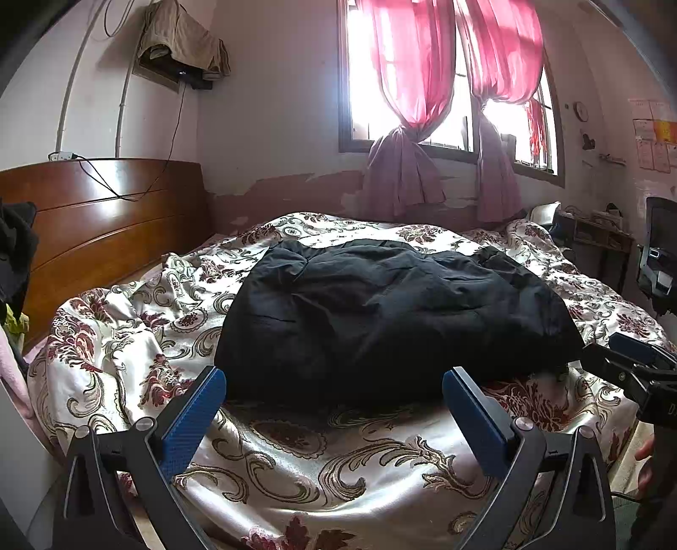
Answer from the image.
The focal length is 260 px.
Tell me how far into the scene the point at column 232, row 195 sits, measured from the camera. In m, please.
Approximately 1.50 m.
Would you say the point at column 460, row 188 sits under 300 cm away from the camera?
Yes.
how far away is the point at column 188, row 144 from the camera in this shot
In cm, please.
Approximately 114 cm.
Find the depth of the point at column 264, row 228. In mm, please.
Approximately 1097 mm.
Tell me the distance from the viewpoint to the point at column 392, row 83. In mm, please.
Approximately 1130 mm.
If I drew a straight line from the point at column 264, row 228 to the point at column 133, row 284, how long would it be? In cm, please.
Approximately 61 cm.
